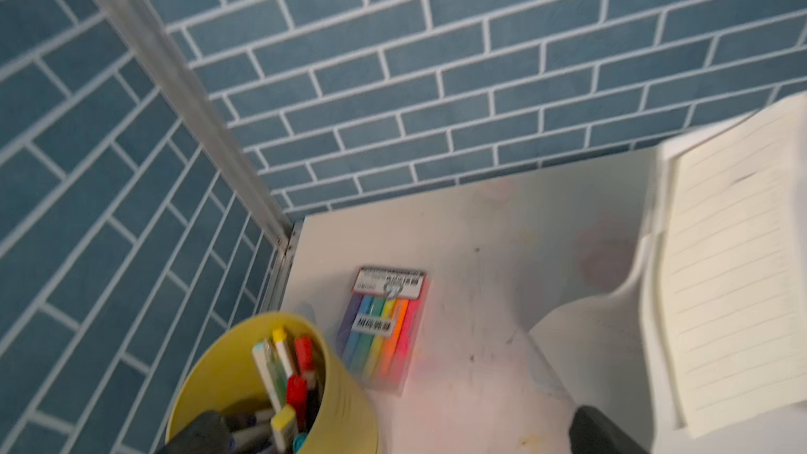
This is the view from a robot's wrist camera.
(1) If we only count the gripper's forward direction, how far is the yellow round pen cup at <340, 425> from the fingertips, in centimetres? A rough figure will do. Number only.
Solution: 10
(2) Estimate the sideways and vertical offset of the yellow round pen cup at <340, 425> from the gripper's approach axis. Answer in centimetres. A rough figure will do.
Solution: left by 4; down by 15
